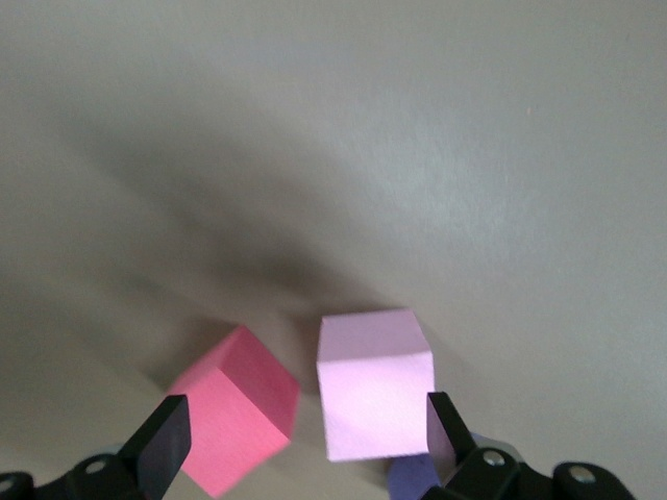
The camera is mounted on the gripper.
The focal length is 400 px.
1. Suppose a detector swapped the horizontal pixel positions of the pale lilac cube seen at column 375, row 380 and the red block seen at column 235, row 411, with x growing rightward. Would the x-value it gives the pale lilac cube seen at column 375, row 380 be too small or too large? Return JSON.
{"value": "too small"}
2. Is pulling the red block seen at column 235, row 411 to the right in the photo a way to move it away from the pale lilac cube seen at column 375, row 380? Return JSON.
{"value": "no"}
